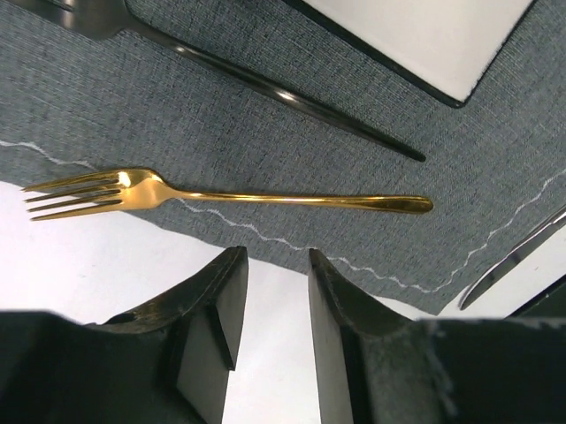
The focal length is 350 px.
Please report the left/right offset of the silver knife near (541, 233) from the gripper. Answer: Right by 183 mm.
fingers to the gold fork near (126, 189) how far Answer: 89 mm.
What is the distance that the fingertips are from the dark fork near (99, 19)? Answer: 117 mm.
